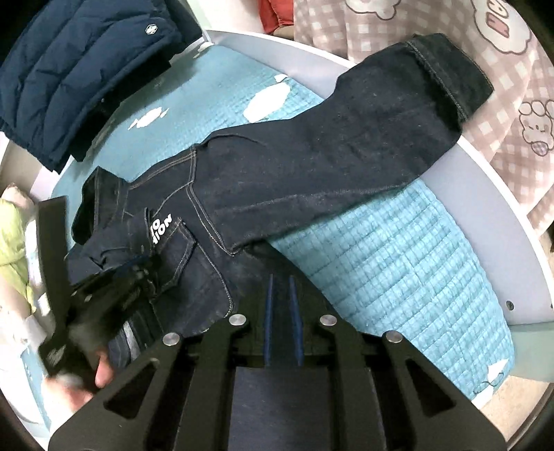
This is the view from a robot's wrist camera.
* **teal quilted bed cover visible:** yes
